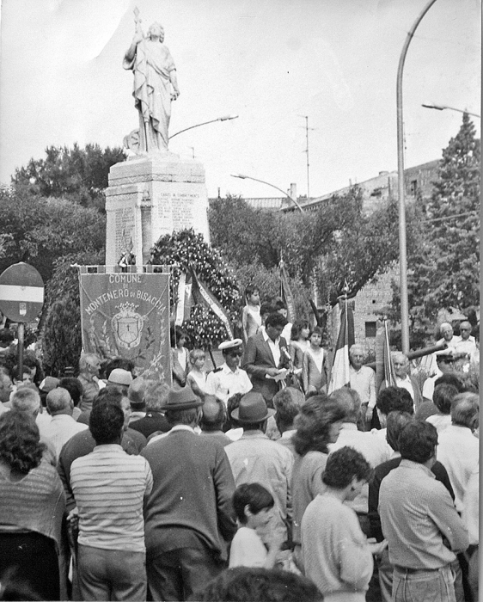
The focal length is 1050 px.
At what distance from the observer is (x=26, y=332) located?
16.9 meters

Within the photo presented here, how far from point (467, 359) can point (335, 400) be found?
3756 mm

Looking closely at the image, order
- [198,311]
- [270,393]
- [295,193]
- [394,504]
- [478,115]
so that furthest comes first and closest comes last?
[295,193]
[198,311]
[270,393]
[478,115]
[394,504]

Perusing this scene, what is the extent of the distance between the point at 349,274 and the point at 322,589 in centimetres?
2764

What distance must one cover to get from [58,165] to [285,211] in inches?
396

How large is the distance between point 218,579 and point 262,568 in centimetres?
13

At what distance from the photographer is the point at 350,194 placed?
108 feet

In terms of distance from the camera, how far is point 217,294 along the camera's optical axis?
15094 millimetres

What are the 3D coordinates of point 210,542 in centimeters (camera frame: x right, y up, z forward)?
(-15, -116, 507)

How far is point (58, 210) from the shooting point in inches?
1484

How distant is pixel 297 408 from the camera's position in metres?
5.82

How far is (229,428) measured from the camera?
6.94 metres

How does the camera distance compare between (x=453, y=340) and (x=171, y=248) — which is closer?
(x=453, y=340)

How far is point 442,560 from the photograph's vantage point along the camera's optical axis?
494cm

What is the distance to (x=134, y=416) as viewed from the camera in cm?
641

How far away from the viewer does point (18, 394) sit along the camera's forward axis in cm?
607

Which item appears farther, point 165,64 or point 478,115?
point 165,64

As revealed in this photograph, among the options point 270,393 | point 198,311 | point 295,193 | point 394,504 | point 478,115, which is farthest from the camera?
point 295,193

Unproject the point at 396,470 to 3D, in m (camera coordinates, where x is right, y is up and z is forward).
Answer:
(0.73, -0.80, 4.98)

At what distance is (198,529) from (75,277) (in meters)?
20.1

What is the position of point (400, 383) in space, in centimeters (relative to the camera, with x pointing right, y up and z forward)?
(124, -65, 820)

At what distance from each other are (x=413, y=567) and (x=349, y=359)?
401 cm

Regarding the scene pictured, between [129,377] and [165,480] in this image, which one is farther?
[129,377]
